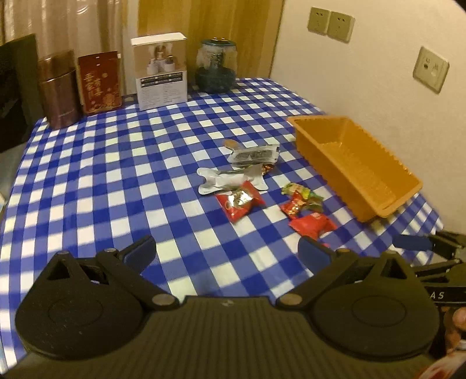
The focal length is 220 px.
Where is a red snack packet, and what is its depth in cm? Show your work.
Pixel: (236, 204)
Opposite edges: (223, 209), (257, 190)
Size in pixels = √((257 - 223)² + (209 - 190)²) = 39 px
Real size ≈ 6.0 cm
Distance = focal length × real size / size in pixels = 220 × 6.0 / 39 = 33.8 cm
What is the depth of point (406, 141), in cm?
41.3
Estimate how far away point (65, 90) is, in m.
0.39
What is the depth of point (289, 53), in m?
0.68
